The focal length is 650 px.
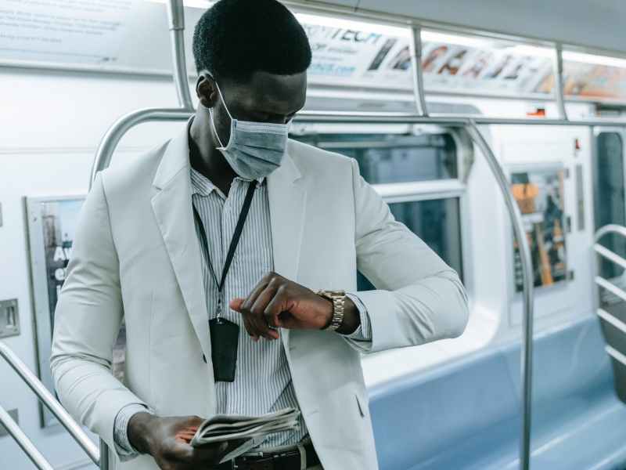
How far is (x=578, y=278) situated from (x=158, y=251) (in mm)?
5347

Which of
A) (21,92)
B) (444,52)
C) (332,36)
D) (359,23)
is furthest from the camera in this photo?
(444,52)

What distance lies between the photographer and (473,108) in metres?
4.68

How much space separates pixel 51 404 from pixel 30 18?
148 centimetres

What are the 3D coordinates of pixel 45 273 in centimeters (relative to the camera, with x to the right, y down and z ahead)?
(-117, 17, 282)

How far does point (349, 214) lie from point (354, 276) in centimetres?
13

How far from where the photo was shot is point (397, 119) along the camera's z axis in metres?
2.46

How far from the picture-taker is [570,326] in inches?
202

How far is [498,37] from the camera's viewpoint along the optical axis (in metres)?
2.65

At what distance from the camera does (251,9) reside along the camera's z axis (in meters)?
1.28

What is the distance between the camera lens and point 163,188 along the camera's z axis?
4.35ft

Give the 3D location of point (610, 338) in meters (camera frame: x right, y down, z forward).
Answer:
(2.48, 0.86, 5.37)

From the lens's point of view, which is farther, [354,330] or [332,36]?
[332,36]

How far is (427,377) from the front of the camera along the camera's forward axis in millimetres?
3971

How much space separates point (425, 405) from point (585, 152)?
3.09m

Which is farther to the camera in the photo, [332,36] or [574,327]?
[574,327]

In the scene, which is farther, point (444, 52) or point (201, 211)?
point (444, 52)

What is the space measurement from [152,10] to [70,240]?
3.50 feet

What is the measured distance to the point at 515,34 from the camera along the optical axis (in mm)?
2664

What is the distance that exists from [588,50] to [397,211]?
162 cm

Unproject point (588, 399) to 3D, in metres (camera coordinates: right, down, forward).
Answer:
(2.24, 1.33, 5.25)

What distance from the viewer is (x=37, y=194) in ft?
9.10

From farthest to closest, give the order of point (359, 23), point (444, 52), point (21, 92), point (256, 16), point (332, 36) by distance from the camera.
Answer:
point (444, 52)
point (332, 36)
point (21, 92)
point (359, 23)
point (256, 16)
